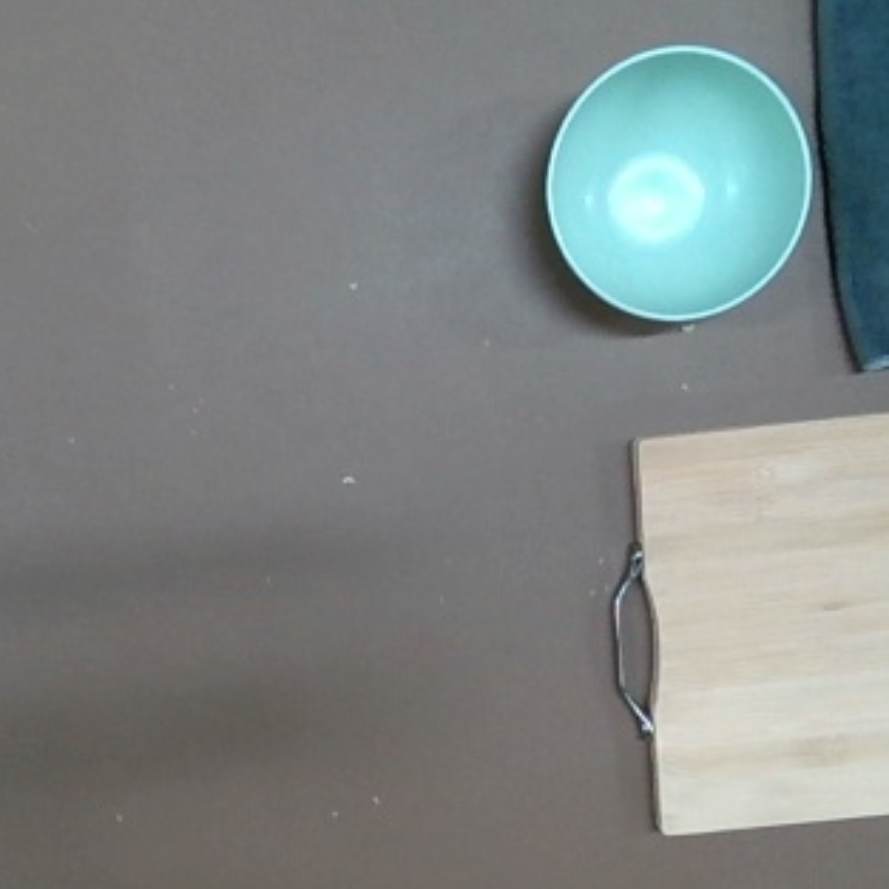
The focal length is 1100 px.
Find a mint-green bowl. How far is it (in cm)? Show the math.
Location: (683, 151)
Opposite edges: (558, 243), (800, 123)
Span in the image = √((800 − 558)² + (243 − 123)²) = 270 px
True span ≈ 13.2 cm
Distance from the camera = focal length × true span ÷ span in the image = 1100 × 13.2 ÷ 270 = 53.8 cm
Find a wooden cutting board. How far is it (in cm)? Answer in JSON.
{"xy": [859, 623], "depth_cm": 63.1}
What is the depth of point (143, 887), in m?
0.673
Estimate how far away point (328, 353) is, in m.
0.616
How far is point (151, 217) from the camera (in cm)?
60.5
